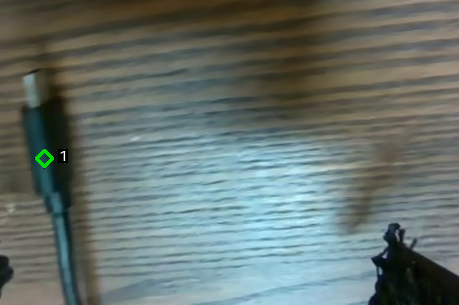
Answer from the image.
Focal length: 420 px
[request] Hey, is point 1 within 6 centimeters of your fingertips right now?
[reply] Yes.
